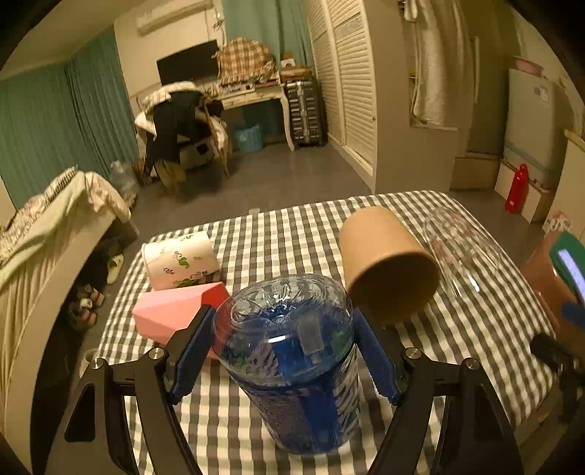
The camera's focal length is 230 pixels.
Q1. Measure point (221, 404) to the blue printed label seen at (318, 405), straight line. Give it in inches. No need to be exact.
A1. Approx. 5 in

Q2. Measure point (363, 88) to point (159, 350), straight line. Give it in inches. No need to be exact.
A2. Approx. 60 in

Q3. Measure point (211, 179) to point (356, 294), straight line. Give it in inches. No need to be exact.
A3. Approx. 78 in

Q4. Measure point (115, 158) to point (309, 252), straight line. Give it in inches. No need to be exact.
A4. Approx. 138 in

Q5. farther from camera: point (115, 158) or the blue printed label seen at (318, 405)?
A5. Point (115, 158)

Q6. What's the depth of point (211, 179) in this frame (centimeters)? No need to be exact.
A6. Approx. 191 cm

